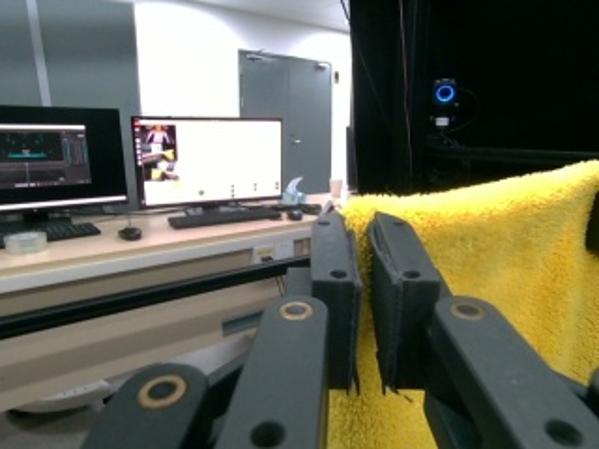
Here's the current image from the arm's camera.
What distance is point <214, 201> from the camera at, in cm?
173.3 cm

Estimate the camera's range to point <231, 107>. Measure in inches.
172.7 in

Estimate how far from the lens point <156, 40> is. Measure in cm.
386.6 cm

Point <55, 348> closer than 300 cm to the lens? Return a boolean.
True

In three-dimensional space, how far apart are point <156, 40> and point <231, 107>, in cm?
94.0 cm

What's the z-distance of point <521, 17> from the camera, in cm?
111.6 cm

